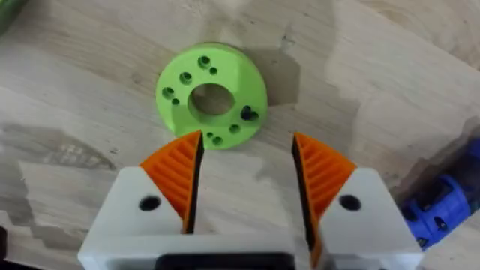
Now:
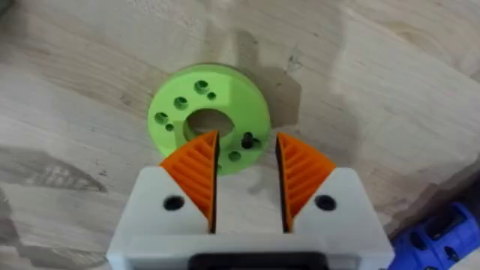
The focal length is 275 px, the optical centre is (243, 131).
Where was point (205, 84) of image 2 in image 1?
[208, 60]
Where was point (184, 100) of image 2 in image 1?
[189, 76]
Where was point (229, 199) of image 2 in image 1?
[230, 177]
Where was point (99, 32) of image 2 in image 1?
[113, 15]
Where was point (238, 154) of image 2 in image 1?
[237, 127]
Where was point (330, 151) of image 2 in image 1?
[324, 126]
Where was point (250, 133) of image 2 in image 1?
[248, 107]
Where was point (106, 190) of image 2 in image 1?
[115, 168]
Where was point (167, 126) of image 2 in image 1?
[173, 100]
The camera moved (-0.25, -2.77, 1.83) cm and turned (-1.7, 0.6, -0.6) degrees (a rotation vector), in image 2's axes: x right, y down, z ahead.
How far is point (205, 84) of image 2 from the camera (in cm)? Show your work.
In image 1: (208, 60)
Lens distortion: small
Without the rotation = (208, 60) rotated by (1.7, -0.6, 0.6) degrees = (206, 51)
Shift in y = 51 - 84 = -33 px
Pixels from centre = 51 - 131 = -80 px
Depth = (focal length * move down - pixels from centre * move ahead) / shift = (275 * (-2.77) - (-80) * 1.83) / (-33) = (-761.75 - (-146.4)) / (-33) = -615.35 / (-33) = 18.6 cm
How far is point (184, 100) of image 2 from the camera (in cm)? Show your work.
In image 1: (189, 76)
Lens distortion: small
Without the rotation = (189, 76) rotated by (1.7, -0.6, 0.6) degrees = (186, 67)
Shift in y = 67 - 100 = -33 px
Pixels from centre = 67 - 131 = -64 px
Depth = (focal length * move down - pixels from centre * move ahead) / shift = (275 * (-2.77) - (-64) * 1.83) / (-33) = (-761.75 - (-117.12)) / (-33) = -644.63 / (-33) = 19.5 cm
